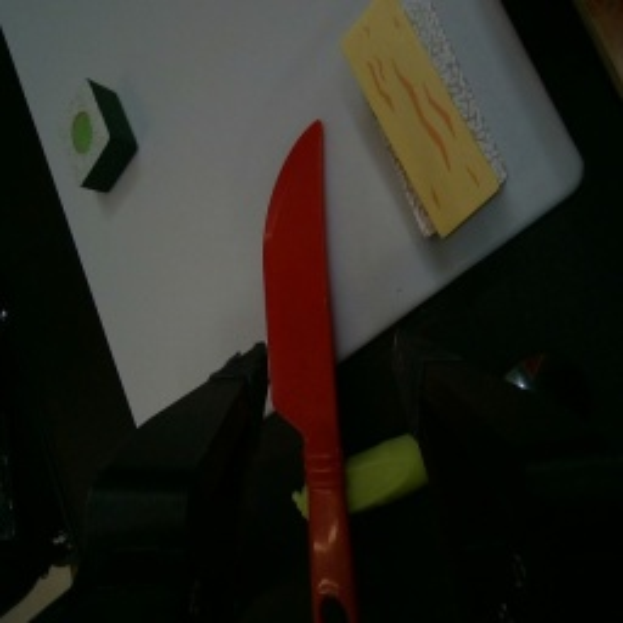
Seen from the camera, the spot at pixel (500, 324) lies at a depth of 0.167 meters.
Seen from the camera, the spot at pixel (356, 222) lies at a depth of 0.190 meters.
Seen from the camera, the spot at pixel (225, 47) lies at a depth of 0.219 meters.
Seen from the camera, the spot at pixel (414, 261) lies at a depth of 0.179 meters.
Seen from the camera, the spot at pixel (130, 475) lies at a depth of 0.075 meters.
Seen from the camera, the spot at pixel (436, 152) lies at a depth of 0.144 meters.
